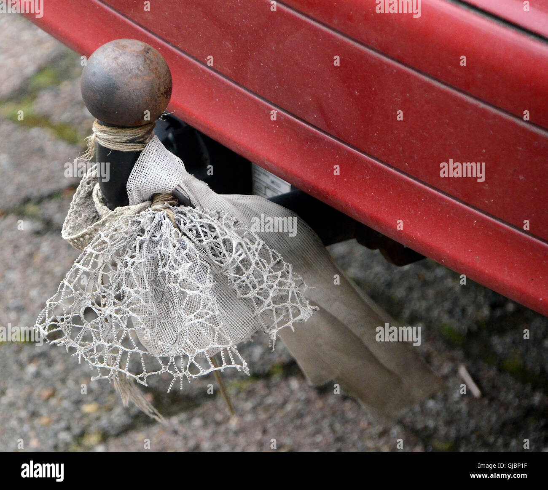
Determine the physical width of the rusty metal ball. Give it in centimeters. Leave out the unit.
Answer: 4.9
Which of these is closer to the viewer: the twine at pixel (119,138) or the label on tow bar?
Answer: twine
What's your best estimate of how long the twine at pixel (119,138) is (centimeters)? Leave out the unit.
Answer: 3.8
